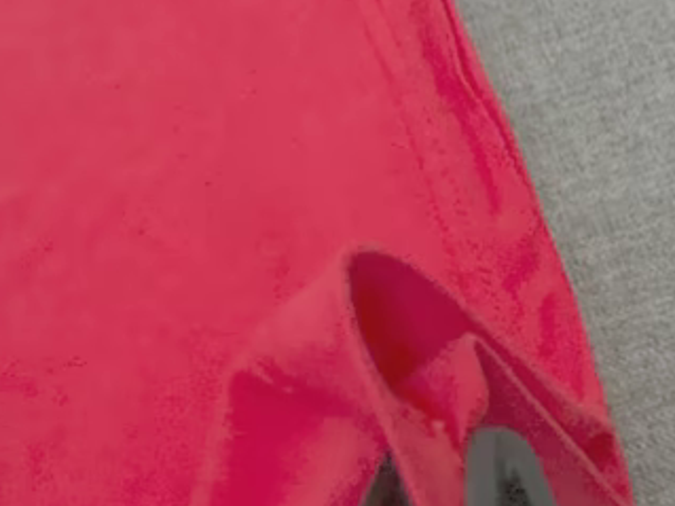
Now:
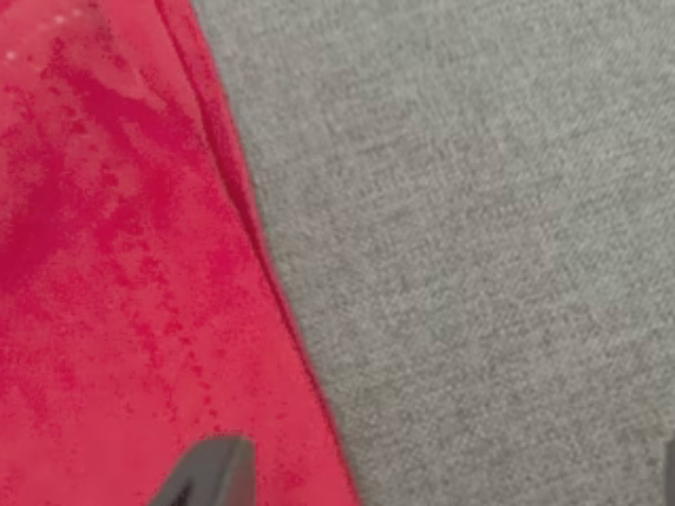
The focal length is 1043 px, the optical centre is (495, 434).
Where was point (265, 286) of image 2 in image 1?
[451, 38]
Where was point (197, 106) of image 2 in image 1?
out of view
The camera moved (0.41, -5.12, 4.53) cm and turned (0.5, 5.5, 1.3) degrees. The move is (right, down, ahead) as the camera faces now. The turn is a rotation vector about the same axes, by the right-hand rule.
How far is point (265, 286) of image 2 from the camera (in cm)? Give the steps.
Match in image 1: (451, 38)
Lens distortion: small
Without the rotation = (451, 38) rotated by (-0.5, -5.5, -1.3) degrees = (341, 47)
Shift in y = 47 - 286 = -239 px
Pixels from centre = 47 - 434 = -387 px
Depth = (focal length * move down - pixels from centre * move ahead) / shift = (1043 * (-5.12) - (-387) * 4.53) / (-239) = (-5340.16 - (-1753.11)) / (-239) = -3587.05 / (-239) = 15.0 cm
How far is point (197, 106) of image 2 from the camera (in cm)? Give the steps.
Match in image 1: out of view, so can't triangulate
Depth: about 16.4 cm
